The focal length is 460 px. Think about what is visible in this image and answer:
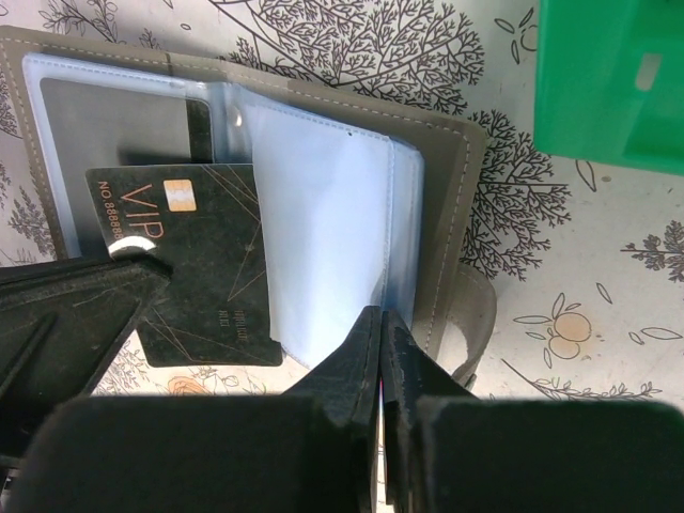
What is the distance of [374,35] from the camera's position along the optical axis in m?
0.12

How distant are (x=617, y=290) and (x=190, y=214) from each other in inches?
5.18

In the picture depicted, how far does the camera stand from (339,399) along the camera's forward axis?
78 mm

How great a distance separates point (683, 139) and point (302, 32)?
0.10 metres

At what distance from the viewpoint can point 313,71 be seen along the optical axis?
13.4cm

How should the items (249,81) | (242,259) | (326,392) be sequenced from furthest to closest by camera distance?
(242,259)
(249,81)
(326,392)

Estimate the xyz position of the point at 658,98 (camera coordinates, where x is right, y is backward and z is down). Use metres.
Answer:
(0.045, -0.061, -0.022)

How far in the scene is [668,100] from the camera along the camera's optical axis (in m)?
0.06

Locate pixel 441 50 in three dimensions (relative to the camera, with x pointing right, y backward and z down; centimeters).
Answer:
(2.5, -11.4, -5.1)

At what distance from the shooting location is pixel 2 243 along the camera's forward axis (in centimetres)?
27.1

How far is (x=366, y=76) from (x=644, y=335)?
0.10m

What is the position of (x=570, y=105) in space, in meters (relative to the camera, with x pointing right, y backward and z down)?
(0.034, -0.065, -0.022)

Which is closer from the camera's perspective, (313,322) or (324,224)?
(324,224)

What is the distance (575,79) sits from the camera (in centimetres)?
6.0

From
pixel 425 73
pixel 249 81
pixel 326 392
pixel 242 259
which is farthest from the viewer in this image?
pixel 242 259

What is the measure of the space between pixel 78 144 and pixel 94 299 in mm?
52

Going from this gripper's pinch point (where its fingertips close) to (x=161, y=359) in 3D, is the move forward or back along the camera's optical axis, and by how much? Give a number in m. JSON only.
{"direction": "forward", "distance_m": 0.044}

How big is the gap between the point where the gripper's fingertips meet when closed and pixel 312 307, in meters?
0.03

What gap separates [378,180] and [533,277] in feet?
0.17

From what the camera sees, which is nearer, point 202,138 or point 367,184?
point 367,184

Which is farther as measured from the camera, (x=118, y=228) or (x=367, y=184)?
(x=118, y=228)

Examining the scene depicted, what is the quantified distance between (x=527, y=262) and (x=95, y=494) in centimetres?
11.7

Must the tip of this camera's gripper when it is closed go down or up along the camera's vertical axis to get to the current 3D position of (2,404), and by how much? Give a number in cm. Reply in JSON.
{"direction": "down", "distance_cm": 3.0}

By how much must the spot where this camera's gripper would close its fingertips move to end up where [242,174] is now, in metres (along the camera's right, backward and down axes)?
(-0.044, -0.001, -0.046)

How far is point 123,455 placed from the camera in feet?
0.11

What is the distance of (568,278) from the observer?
121mm

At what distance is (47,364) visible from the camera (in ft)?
0.55
